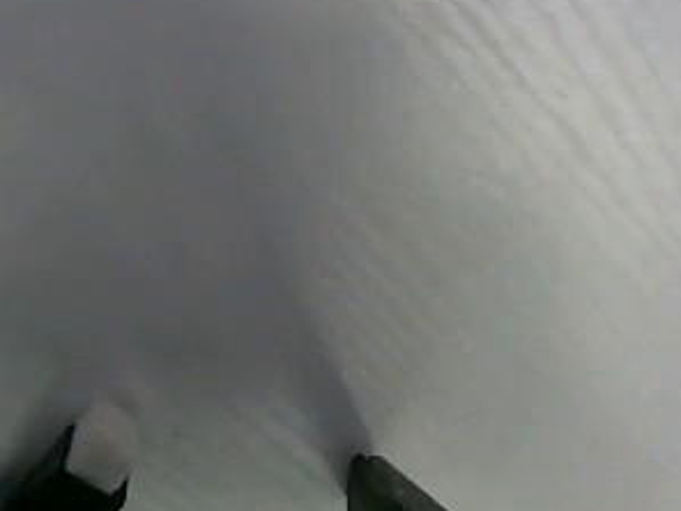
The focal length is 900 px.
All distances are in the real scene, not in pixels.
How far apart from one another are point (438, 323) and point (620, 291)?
0.027 m

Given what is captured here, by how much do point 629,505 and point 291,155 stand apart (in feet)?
0.284

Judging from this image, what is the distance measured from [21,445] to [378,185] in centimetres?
7.0

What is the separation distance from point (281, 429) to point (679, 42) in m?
0.079

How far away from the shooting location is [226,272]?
5.12 inches

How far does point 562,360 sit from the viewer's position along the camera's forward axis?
143 millimetres

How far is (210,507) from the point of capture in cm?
14.8

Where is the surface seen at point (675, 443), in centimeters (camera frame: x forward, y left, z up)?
(15.3, -5.5, -3.1)

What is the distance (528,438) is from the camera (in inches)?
5.86

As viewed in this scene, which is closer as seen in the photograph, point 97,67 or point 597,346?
point 97,67

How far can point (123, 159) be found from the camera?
0.121 m

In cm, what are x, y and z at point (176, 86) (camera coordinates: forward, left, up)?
(11.8, 2.2, 2.2)

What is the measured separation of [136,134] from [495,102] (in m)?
0.048

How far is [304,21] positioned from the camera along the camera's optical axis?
4.59 inches

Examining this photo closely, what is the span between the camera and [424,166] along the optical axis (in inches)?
4.99

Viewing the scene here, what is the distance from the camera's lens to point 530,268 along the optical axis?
5.34 inches

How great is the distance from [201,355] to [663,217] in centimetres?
7.0

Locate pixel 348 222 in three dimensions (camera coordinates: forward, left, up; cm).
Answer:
(12.9, -0.1, 0.5)

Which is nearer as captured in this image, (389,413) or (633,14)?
(633,14)

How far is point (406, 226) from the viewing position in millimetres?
130
